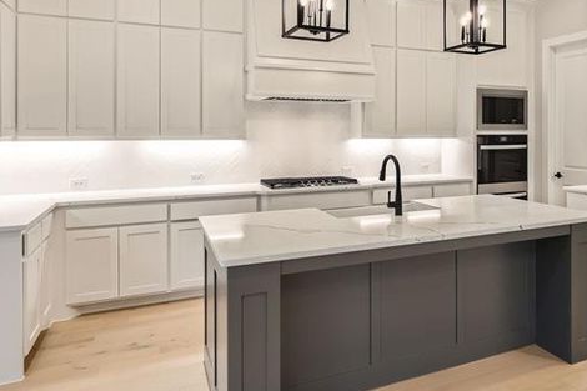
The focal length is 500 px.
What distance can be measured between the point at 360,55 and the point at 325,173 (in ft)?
4.24

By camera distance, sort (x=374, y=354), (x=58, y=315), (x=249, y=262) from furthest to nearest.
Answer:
(x=58, y=315) → (x=374, y=354) → (x=249, y=262)

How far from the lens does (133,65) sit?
437cm

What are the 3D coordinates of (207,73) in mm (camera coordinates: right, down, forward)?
(-735, -1106, 4552)

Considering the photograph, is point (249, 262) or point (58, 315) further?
point (58, 315)

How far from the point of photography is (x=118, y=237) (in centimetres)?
430

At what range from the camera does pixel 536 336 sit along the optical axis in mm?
3256

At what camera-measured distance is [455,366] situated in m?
3.07

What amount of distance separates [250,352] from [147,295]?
2.32 metres

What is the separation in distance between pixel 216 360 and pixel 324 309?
1.93ft

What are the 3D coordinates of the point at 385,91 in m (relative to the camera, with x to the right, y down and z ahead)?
(0.97, -1.08, 5.06)

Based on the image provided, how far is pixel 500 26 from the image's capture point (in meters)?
5.03

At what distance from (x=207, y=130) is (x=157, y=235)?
0.98 m

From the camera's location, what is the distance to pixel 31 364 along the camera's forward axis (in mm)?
3630

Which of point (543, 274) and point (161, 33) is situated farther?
point (161, 33)

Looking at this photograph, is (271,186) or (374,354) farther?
(271,186)

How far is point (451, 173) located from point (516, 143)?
82 centimetres

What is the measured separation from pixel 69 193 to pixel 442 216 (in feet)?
10.6

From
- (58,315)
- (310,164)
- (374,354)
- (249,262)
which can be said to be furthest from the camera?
(310,164)

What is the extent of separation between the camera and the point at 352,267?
2.77m

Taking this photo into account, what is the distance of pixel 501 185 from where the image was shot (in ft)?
17.4

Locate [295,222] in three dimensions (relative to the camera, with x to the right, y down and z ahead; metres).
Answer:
(0.03, 0.14, 2.84)

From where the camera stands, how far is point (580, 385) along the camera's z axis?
275 centimetres
